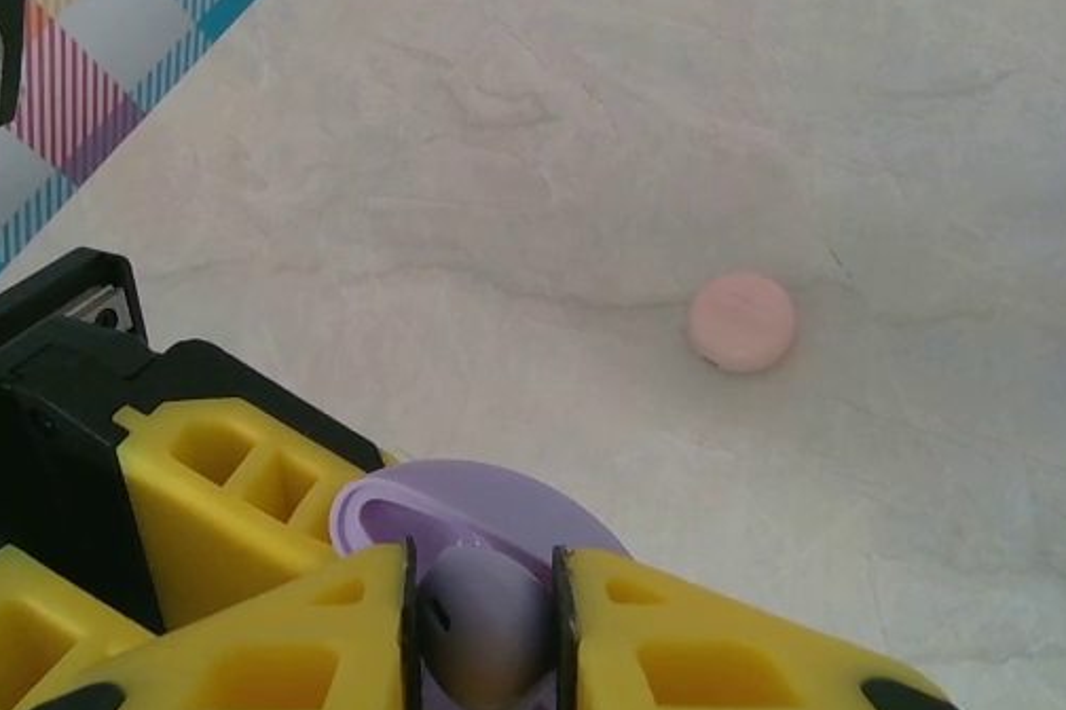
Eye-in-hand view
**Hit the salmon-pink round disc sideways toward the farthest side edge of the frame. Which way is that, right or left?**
left

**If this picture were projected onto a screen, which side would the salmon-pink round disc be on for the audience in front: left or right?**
right

